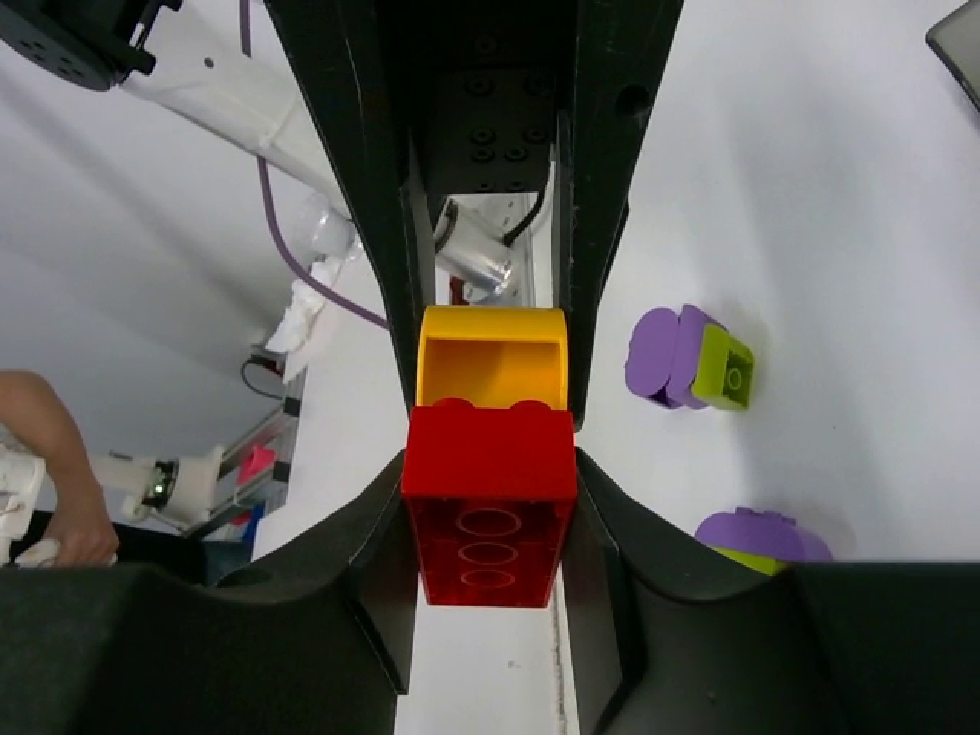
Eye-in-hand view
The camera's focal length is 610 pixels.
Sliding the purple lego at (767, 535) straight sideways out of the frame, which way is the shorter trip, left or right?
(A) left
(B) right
B

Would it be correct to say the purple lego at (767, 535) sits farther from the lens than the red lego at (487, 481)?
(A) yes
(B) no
A

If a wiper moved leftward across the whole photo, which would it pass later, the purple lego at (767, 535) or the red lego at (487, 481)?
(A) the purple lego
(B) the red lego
B

